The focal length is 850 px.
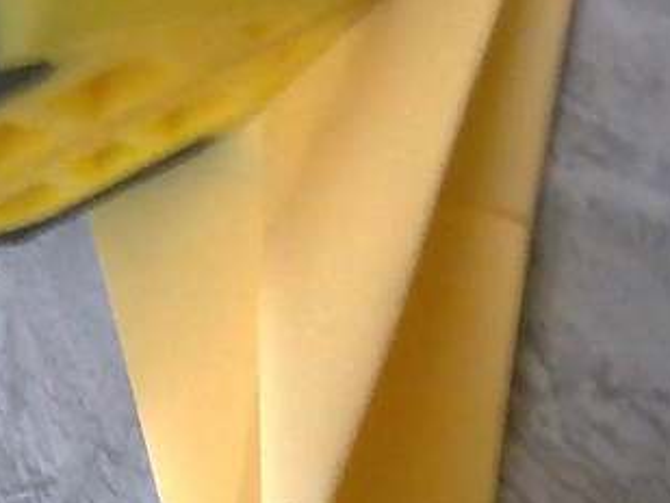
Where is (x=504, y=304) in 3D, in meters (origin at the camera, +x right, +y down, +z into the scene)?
(0.015, 0.005, 0.079)

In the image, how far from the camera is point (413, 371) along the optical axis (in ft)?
0.287

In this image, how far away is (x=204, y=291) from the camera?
0.389 ft

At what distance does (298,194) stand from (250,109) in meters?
0.012

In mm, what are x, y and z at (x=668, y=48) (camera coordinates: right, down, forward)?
(25, -15, 67)

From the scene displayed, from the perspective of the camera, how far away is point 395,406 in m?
0.089

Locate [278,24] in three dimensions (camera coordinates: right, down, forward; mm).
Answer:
(-5, -21, 79)

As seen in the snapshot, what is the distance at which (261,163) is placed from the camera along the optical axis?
0.105 metres

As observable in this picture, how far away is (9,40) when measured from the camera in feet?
0.205

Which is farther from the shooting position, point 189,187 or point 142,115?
point 189,187

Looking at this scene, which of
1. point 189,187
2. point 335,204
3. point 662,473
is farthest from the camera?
point 189,187

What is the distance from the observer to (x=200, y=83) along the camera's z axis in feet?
0.283

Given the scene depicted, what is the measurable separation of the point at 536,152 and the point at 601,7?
0.50 inches

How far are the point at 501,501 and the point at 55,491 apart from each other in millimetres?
118

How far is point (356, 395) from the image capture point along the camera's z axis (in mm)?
92

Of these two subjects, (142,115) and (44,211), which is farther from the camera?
(44,211)

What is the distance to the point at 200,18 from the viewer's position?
7.1cm

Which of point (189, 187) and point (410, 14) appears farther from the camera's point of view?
point (189, 187)

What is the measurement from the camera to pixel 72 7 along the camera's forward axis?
6.4cm

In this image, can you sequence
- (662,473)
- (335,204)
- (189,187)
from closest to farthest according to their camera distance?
(662,473) → (335,204) → (189,187)
